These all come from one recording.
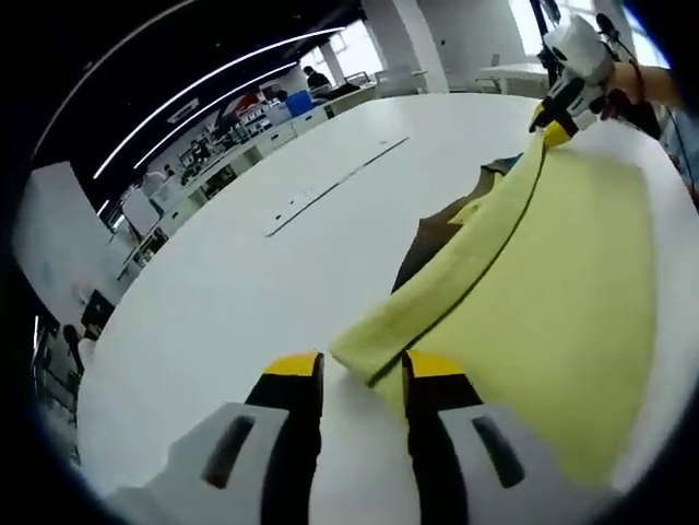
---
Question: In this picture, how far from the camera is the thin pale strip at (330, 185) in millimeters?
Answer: 325

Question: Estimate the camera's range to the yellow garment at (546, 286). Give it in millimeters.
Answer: 113

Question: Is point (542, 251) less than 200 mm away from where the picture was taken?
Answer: Yes.

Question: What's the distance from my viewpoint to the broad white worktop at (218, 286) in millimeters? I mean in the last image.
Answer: 256

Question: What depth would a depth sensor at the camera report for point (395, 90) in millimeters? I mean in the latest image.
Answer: 2142

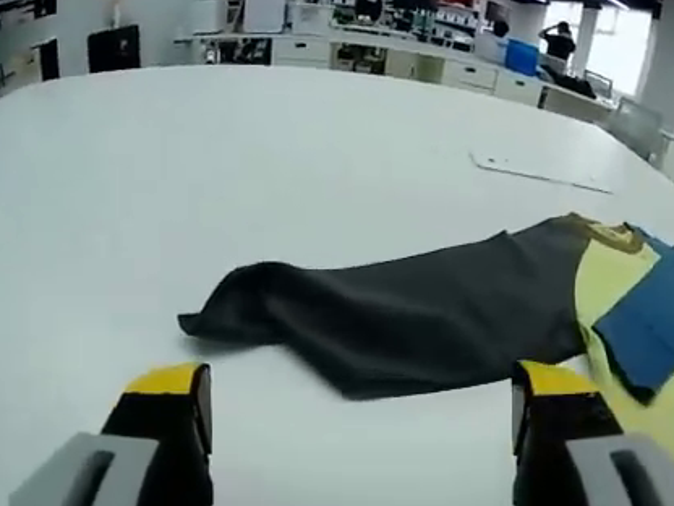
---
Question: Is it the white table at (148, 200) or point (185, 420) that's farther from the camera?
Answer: white table at (148, 200)

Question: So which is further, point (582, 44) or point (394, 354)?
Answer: point (582, 44)

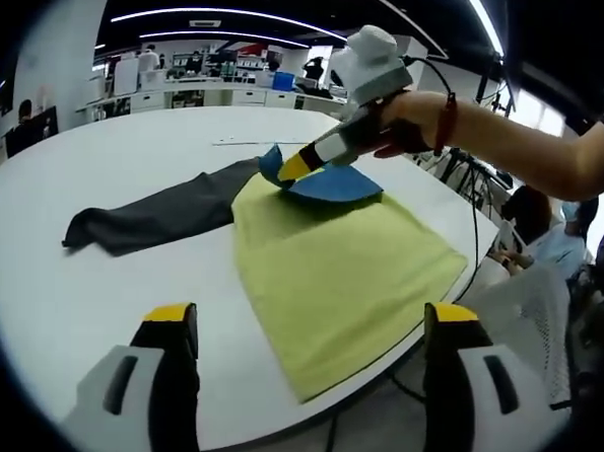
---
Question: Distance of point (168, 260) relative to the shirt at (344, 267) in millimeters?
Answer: 216

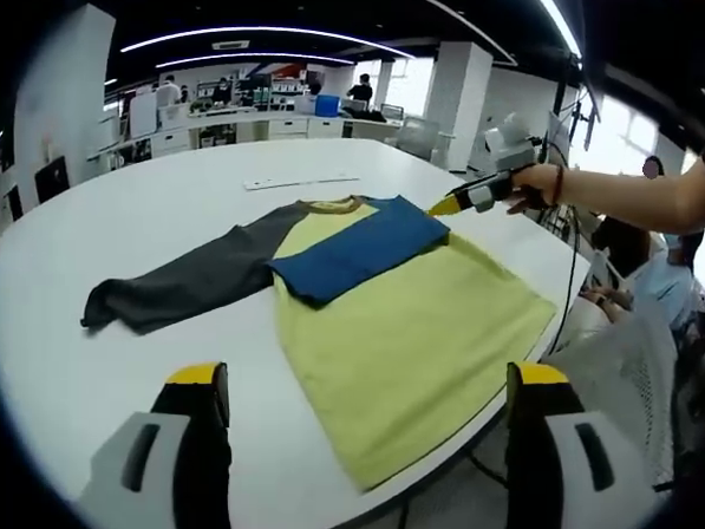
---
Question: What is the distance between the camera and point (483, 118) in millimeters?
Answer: 4065

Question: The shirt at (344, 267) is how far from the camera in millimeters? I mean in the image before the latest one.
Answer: 263

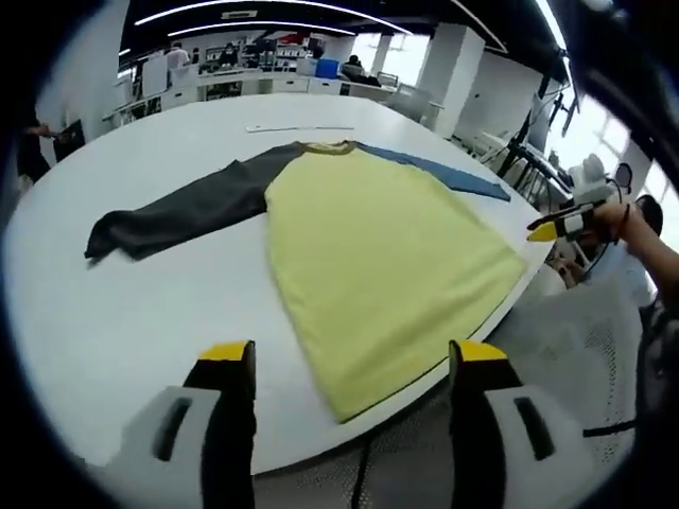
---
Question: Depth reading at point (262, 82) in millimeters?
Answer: 1992

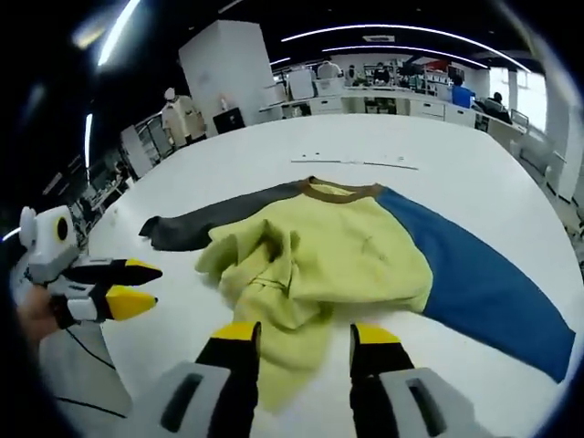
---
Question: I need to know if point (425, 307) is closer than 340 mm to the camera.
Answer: Yes.

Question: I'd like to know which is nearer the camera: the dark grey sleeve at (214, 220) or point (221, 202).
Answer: dark grey sleeve at (214, 220)

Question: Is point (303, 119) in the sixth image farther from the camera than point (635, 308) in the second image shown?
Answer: Yes.

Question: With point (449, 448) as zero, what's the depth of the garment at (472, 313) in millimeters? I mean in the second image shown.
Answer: 70

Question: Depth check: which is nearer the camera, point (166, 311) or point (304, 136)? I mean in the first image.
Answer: point (166, 311)

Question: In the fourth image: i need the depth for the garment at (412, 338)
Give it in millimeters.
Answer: 245

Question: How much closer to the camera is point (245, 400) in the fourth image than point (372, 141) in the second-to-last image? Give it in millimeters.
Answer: 352

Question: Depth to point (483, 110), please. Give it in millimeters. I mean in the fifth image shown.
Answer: 3574

